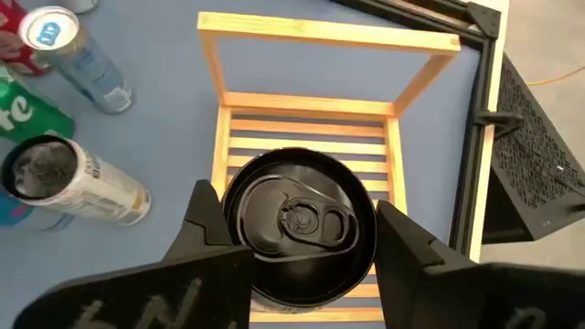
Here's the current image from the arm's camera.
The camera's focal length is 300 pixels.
Camera-wise, pixel (346, 197) or pixel (503, 183), which is closer?
pixel (346, 197)
Estimate depth: pixel (210, 194). No need to be exact.
4 in
From this vantage point, how far off is pixel (47, 57)? No need to be exact.
11 in
